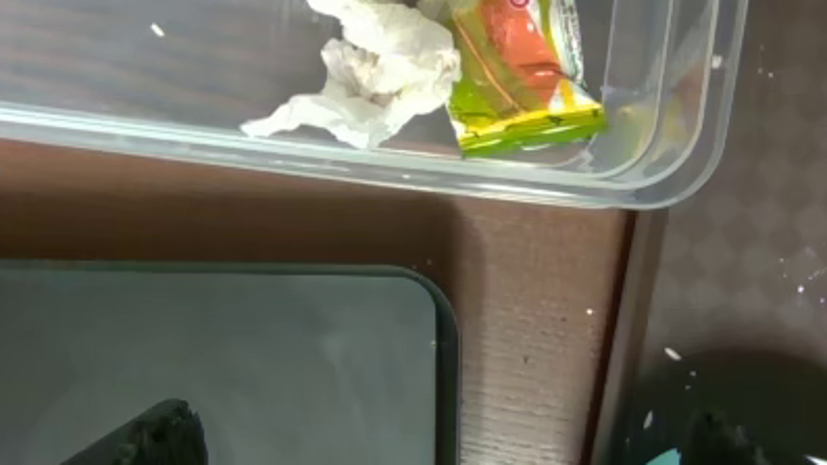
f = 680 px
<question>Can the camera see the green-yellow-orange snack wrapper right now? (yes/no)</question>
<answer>Yes.</answer>
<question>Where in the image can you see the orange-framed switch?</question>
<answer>The camera can't see the orange-framed switch from here.</answer>
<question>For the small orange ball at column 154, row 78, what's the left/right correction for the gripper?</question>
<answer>I can't tell, because I don't see any small orange ball.</answer>
